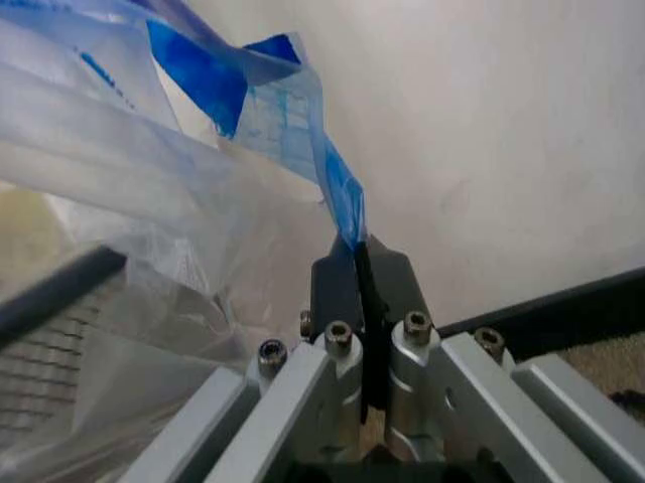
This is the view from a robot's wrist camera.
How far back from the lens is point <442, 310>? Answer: approx. 33.4cm
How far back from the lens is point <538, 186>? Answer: approx. 28.9cm
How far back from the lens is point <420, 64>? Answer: approx. 27.3cm
